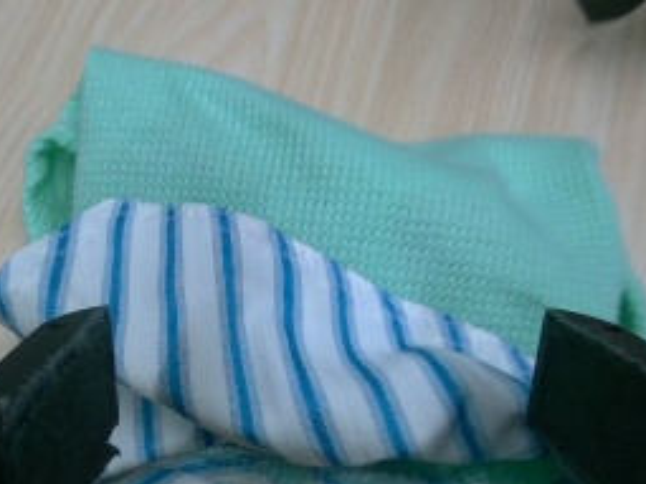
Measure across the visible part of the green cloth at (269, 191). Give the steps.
Physical size ~ 16.9 cm
Edge pixels: (32, 146), (627, 259)
Size in the image = sqrt((627 - 32)**2 + (259 - 146)**2) = 606 px
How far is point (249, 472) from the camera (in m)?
0.131
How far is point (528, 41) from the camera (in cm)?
20.4
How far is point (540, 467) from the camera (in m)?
0.109
